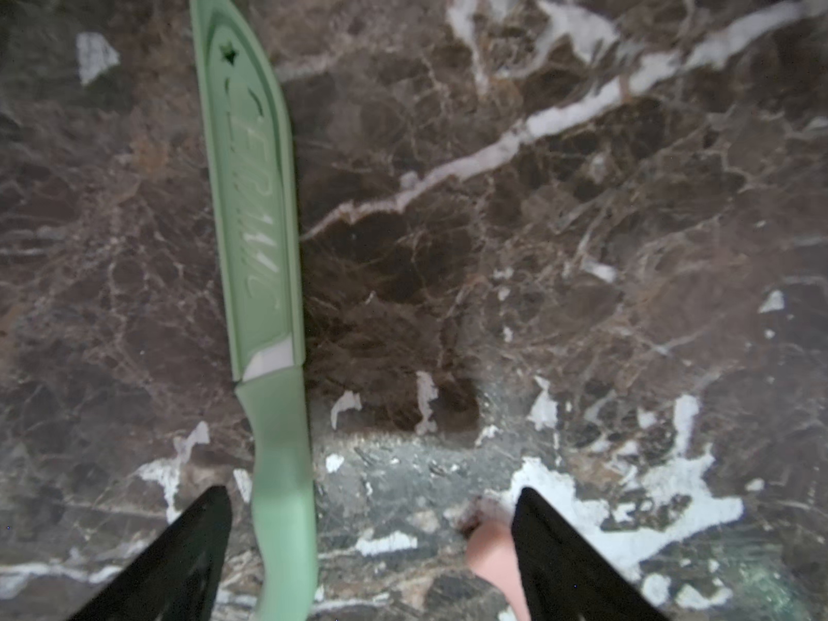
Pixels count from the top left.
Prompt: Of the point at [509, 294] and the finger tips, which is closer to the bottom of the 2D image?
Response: The finger tips.

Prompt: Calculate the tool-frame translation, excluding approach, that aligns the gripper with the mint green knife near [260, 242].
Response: Left by 0.027 m and up by 0.063 m.

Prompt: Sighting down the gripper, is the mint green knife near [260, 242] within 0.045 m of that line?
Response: No.

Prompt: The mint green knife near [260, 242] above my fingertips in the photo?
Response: Yes.

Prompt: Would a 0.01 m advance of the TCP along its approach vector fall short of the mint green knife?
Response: Yes.

